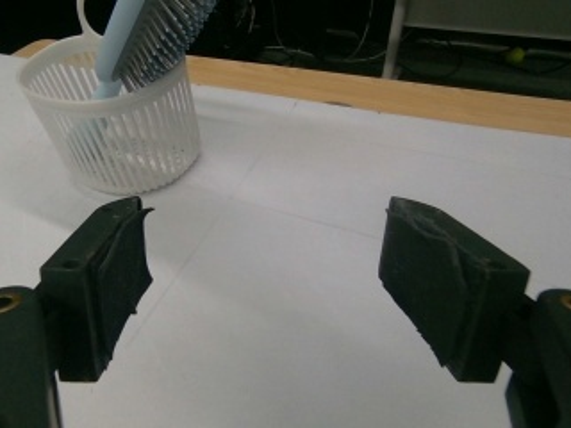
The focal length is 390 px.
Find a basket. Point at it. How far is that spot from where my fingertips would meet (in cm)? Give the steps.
Where the fingertips would meet: pixel (263, 236), depth ≈ 11.2 cm
Basket: pixel (124, 138), depth ≈ 27.7 cm
Ahead = object depth - fingertip depth = 27.7 - 11.2 = 16.5 cm
Right of the fingertips ≈ -8.7 cm
Down from the fingertips ≈ -6.0 cm
Straight-line distance = sqrt(ahead^2 + right^2 + down^2) = sqrt(16.5^2 + (-8.7)^2 + (-6.0)^2) = 19.6 cm
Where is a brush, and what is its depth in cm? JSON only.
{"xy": [154, 27], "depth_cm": 22.1}
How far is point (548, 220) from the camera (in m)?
0.258
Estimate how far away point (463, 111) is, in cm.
38.1
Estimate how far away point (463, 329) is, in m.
0.072
